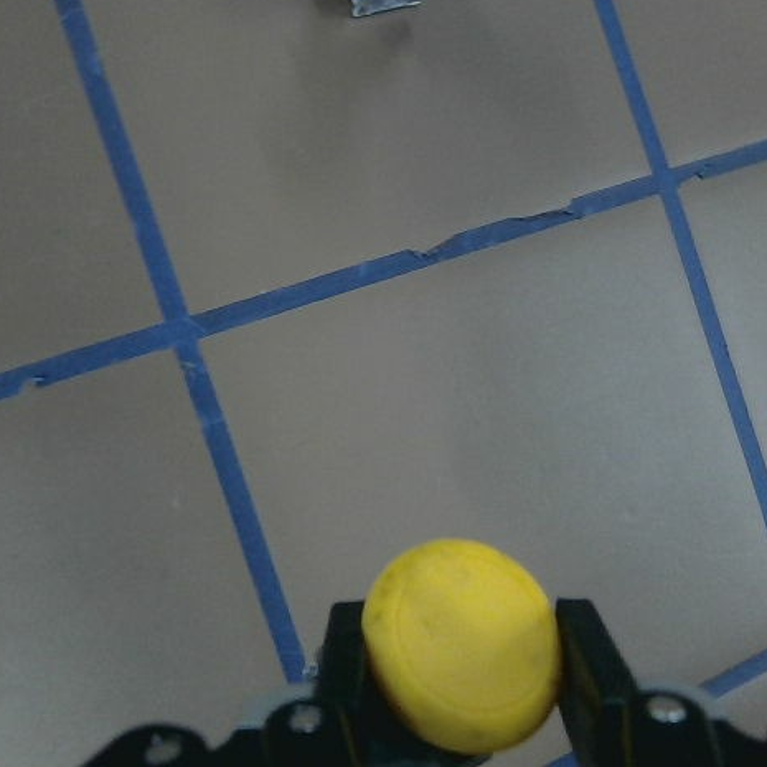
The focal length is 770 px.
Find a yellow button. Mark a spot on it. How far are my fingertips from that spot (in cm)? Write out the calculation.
Where the fingertips would meet: pixel (460, 647), depth ~ 16.0 cm
Yellow button: pixel (461, 635), depth ~ 13.9 cm
Forward = object depth - fingertip depth = 13.9 - 16.0 = -2.1 cm
Right of the fingertips ~ -0.1 cm
Down from the fingertips ~ -1.0 cm
Total distance = sqrt(forward**2 + right**2 + down**2) = sqrt((-2.1)**2 + (-0.1)**2 + (-1.0)**2) = 2.3 cm
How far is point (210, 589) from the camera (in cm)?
30.9
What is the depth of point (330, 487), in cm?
32.3
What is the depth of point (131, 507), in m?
0.303
